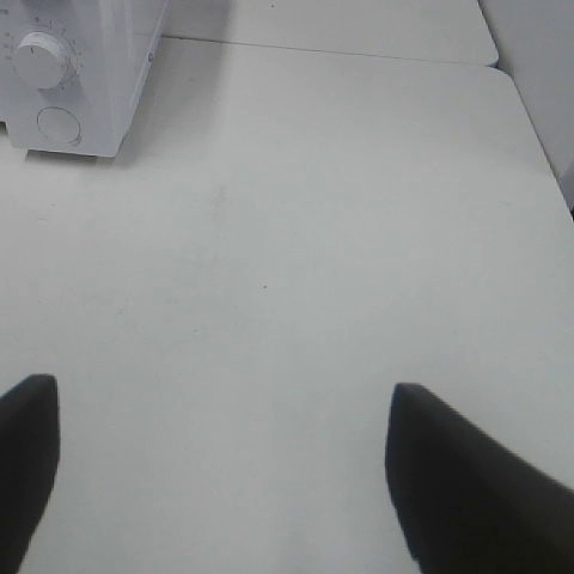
[request] Would turning the camera to the left make the round button located at (57, 124) drift toward the edge of the frame?
[reply] no
[request] Which side of the frame, right or left, holds the white knob?
[reply] left
